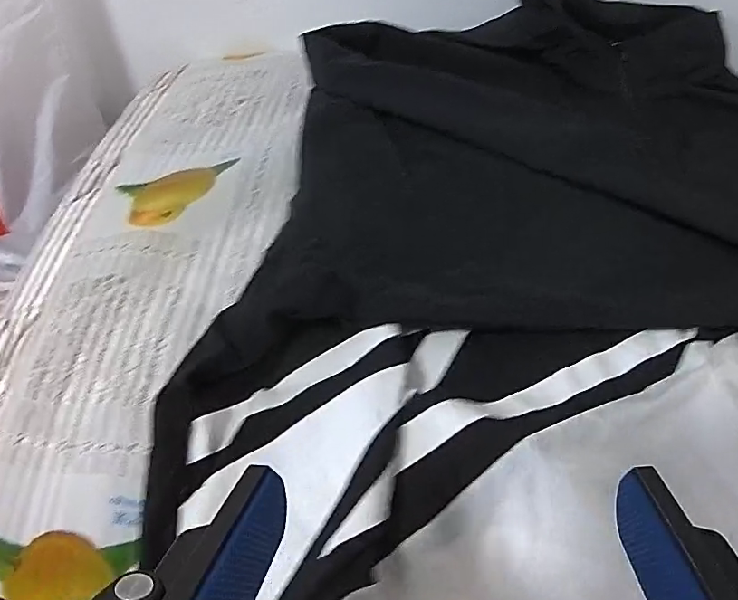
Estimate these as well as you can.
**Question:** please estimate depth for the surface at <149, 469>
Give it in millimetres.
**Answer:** 187

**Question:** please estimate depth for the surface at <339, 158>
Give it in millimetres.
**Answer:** 316

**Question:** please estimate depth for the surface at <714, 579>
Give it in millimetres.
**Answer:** 64

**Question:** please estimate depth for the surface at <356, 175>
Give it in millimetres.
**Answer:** 306

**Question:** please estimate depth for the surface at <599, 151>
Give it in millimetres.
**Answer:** 319

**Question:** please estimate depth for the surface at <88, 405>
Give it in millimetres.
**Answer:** 228

